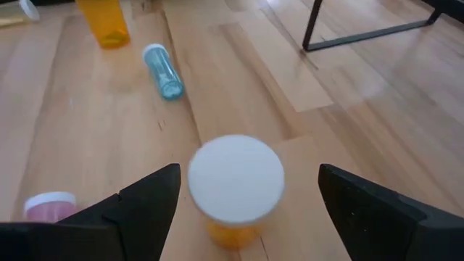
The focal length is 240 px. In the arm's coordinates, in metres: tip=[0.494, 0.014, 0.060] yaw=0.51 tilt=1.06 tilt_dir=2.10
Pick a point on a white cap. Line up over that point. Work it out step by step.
White cap: at (235, 169)
Where the gripper would land: (253, 171)
Gap right in the image ≈ -0.008 m
Gap up in the image ≈ 0.000 m
Image right, in the arm's axes = (cos(yaw), sin(yaw)) = (cos(0.51), sin(0.51)) = (0.873, 0.488)
Image up, in the arm's axes = (-sin(yaw), cos(yaw)) = (-0.488, 0.873)
Move = gap right · image right + gap up · image up = -0.008 · (0.873, 0.488) + 0.000 · (-0.488, 0.873) = (-0.007, -0.004) m
Target = tip + move = (0.494, 0.014) + (-0.007, -0.004) = (0.487, 0.010) m
Length of the move = √((-0.007)² + (-0.004)²) = 0.008 m
Lined up already (within 0.02 m)? 0.008 < 0.02, so yes
